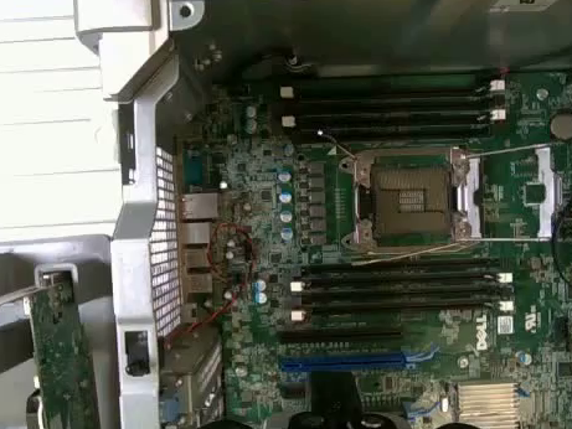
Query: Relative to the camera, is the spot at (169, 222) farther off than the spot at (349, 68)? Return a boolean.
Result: False
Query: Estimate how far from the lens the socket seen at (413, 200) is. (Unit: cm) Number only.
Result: 35.9
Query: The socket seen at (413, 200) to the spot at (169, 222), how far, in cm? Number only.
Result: 17.7
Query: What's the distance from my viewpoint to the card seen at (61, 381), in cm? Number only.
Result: 31.6
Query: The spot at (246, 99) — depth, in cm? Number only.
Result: 36.7
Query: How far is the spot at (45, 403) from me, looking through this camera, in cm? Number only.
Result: 29.5
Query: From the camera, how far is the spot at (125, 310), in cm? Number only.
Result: 20.7
